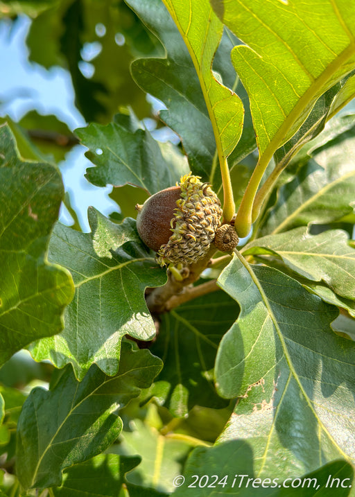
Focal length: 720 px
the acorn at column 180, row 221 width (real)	0.022 meters.
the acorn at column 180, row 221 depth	0.176 meters.
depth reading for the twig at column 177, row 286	0.196 meters.
